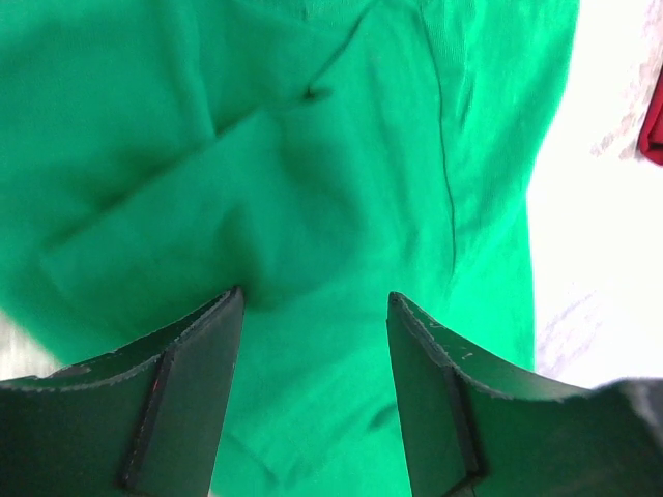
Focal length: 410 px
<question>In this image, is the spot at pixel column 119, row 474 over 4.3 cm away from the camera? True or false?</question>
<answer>true</answer>
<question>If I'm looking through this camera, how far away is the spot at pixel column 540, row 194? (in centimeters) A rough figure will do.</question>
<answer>27 cm</answer>
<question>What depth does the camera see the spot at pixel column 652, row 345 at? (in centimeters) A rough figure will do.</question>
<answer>60 cm</answer>
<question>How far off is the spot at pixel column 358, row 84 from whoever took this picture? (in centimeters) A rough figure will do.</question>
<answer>16 cm</answer>
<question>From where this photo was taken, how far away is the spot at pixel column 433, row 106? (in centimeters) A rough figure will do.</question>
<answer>19 cm</answer>
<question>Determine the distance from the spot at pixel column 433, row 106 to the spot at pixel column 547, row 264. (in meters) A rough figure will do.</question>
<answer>0.19 m</answer>
